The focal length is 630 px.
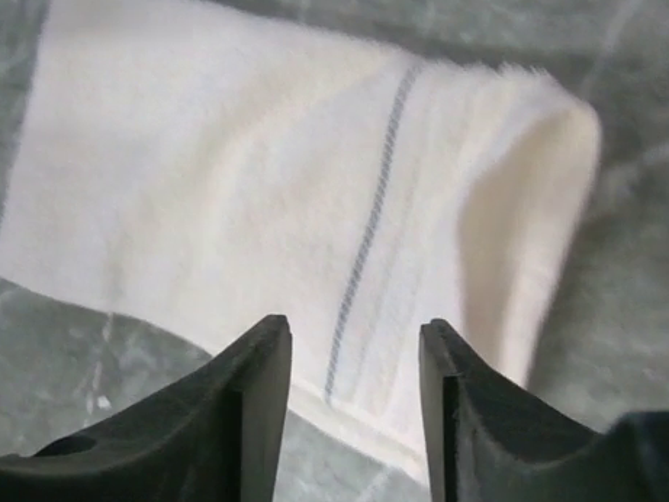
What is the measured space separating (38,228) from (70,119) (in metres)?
0.061

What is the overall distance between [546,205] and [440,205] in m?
0.041

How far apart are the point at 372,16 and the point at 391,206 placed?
0.285 feet

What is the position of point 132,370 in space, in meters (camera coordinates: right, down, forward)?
(-0.107, 0.064, 0.343)

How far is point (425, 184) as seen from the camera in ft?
0.835

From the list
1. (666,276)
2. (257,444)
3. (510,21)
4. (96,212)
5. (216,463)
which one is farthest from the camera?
(96,212)

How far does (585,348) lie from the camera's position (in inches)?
9.17

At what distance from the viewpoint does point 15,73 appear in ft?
1.290

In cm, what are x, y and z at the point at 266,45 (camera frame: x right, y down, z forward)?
(-3.1, -9.5, 29.3)

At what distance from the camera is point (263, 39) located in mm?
294

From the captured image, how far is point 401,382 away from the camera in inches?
9.98

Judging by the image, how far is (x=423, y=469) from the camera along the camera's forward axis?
24.8 cm

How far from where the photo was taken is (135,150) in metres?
0.327

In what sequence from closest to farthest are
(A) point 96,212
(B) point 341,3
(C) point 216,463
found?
(C) point 216,463
(B) point 341,3
(A) point 96,212

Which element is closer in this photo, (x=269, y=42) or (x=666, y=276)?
(x=666, y=276)

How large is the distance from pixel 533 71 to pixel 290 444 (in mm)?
195

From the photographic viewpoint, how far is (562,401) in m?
0.237

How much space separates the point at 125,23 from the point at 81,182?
0.086 meters

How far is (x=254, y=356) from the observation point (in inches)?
4.44

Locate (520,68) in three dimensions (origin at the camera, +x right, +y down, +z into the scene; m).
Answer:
(0.074, -0.073, 0.246)

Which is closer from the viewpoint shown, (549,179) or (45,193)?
(549,179)

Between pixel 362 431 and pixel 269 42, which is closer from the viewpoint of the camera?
pixel 362 431

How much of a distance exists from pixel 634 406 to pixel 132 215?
0.813ft
